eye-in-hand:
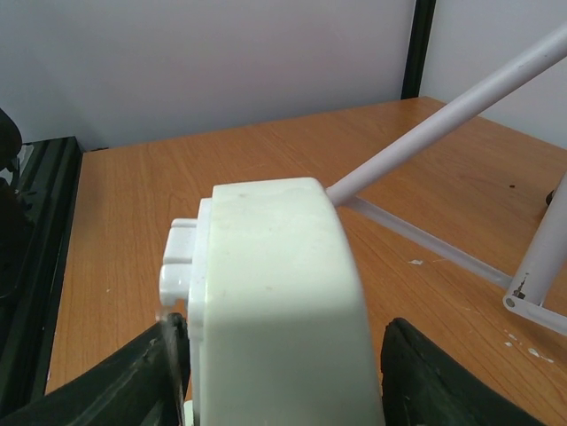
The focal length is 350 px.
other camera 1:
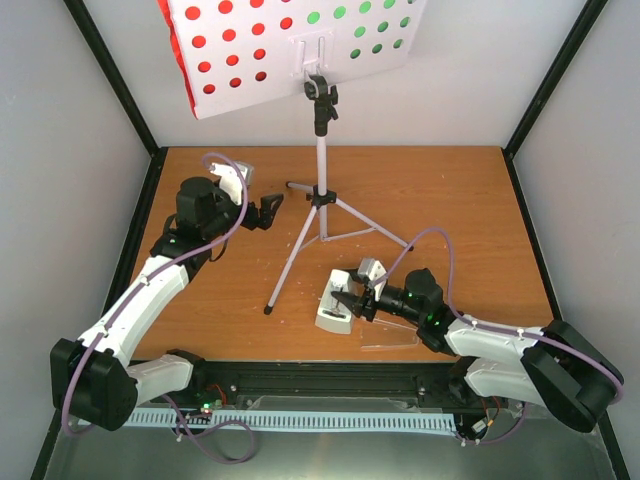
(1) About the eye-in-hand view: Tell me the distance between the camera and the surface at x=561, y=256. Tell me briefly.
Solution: Depth: 20.1 cm.
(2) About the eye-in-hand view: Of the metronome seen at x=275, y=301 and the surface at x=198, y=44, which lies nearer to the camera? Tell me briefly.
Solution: The metronome seen at x=275, y=301 sits closer.
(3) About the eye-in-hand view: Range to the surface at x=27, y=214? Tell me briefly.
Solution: Around 40.2 cm.
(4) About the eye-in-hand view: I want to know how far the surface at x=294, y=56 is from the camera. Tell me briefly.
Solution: Estimated at 69.4 cm.
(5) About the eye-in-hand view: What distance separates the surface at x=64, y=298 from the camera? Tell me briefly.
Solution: Roughly 31.1 cm from the viewpoint.
